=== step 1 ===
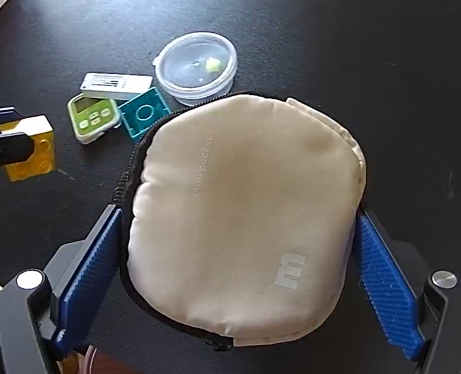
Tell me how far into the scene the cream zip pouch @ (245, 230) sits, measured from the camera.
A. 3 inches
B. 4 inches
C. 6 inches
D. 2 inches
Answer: B
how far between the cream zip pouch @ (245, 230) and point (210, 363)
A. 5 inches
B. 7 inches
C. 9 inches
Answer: A
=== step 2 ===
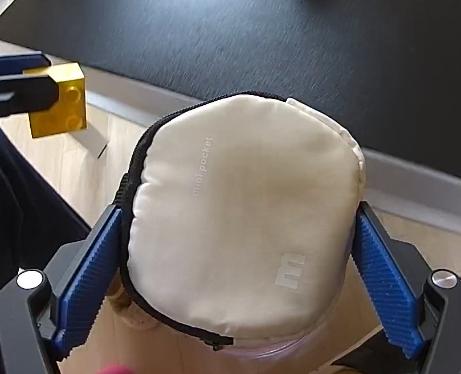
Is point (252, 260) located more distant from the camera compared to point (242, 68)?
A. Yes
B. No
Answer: B
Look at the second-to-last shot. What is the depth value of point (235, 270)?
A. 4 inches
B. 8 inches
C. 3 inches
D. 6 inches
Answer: A
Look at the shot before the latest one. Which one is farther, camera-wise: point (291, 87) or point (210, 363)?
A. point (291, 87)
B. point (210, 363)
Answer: A
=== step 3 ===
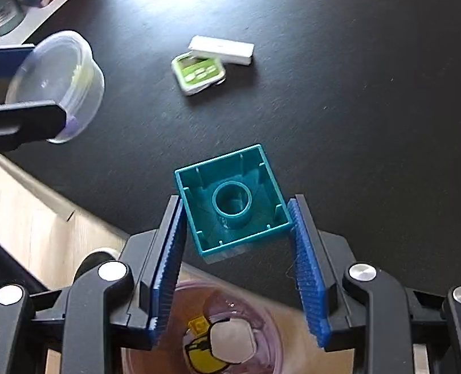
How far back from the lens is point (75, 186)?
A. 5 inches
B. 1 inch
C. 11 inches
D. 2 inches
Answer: C
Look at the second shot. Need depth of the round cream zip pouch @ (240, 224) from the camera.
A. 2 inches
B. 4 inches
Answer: B
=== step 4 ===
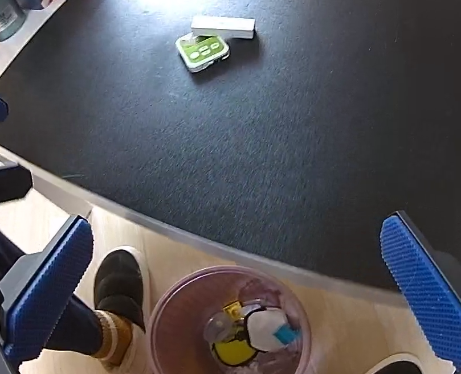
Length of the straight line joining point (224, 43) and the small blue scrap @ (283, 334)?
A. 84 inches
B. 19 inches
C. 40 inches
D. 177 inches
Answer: B
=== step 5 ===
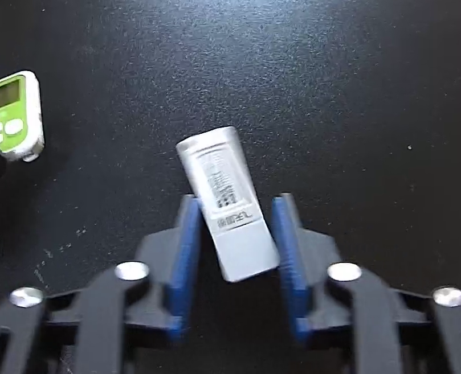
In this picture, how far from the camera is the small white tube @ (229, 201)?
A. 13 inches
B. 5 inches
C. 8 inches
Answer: B
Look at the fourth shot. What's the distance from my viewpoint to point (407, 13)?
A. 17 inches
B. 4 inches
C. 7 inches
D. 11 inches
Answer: D
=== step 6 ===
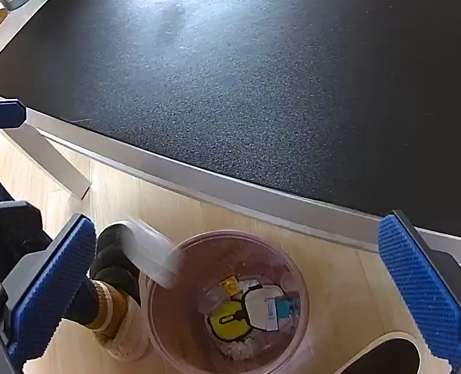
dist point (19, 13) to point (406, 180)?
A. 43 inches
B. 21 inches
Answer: B
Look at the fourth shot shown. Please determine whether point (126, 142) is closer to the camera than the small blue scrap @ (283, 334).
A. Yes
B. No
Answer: A
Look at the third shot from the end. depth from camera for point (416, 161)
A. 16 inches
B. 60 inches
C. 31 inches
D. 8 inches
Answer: D
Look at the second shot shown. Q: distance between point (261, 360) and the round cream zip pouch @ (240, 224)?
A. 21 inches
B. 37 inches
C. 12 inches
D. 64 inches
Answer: A
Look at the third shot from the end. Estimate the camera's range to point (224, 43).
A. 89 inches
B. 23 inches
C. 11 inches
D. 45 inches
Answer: C
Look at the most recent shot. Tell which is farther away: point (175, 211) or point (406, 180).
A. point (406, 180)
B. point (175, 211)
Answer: B
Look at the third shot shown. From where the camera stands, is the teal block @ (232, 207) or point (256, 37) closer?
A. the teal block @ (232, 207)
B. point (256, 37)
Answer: A
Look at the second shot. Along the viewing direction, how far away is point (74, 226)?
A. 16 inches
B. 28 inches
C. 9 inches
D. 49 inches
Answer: A
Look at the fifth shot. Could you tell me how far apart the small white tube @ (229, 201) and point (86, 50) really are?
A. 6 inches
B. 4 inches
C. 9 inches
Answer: B
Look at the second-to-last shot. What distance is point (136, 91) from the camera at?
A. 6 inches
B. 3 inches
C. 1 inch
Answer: A
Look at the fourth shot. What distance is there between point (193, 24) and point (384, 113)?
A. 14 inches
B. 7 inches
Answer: B
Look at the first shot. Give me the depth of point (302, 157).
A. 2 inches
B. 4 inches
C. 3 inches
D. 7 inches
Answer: B
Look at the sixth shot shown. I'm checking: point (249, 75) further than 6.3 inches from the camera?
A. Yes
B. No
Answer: A
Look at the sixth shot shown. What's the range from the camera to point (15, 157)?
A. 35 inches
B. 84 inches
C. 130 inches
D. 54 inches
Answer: A
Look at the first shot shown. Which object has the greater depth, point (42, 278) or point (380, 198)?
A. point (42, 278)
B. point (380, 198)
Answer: B
